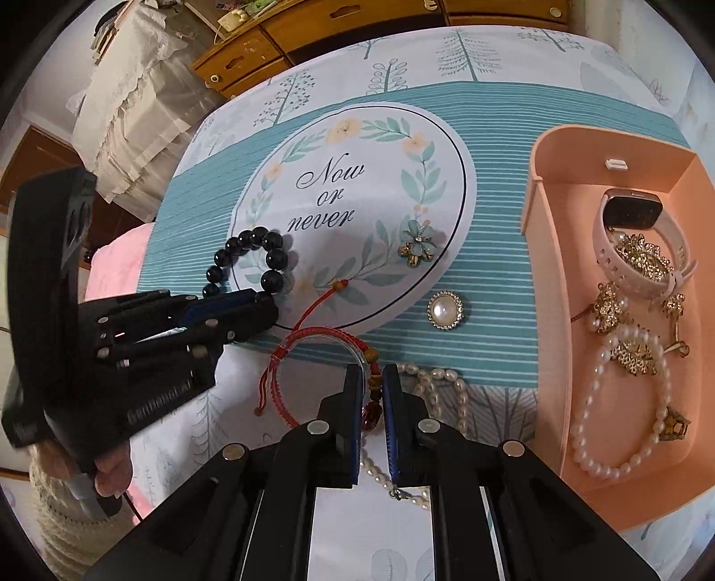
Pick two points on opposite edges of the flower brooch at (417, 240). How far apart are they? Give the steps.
Real span ~ 2.4 cm
Opposite edges: (417, 221), (417, 265)
Apparent span = 265 - 221 = 44 px
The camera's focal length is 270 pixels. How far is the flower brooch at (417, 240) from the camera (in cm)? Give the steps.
Depth = focal length * real span / apparent span = 270 * 2.4 / 44 = 14.7 cm
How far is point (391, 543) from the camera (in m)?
0.117
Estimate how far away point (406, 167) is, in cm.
16.3
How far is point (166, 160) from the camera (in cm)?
92.3
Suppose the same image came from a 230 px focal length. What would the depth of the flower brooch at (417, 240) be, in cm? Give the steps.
Depth = focal length * real span / apparent span = 230 * 2.4 / 44 = 12.5 cm
